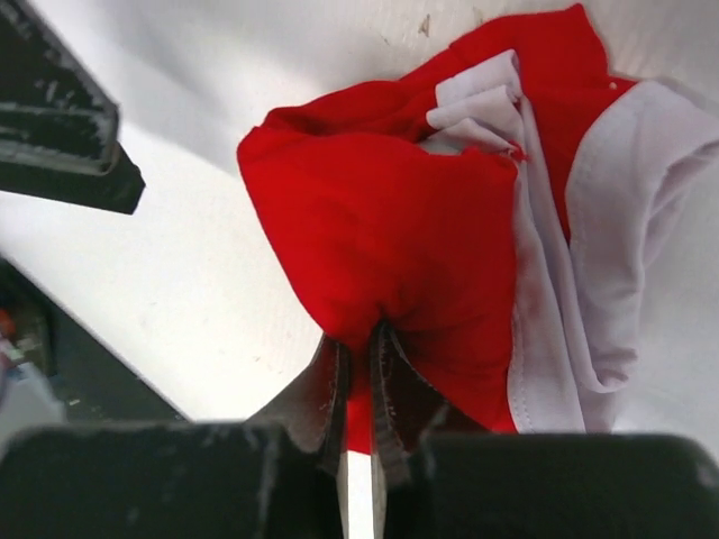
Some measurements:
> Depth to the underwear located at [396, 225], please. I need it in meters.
0.115 m.
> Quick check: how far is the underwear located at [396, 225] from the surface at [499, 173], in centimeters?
2.9 cm.
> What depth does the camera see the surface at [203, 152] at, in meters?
0.207 m.
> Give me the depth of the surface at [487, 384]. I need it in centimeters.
13.4 cm.
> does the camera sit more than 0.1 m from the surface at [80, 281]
Yes.
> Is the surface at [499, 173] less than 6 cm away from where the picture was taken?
No.
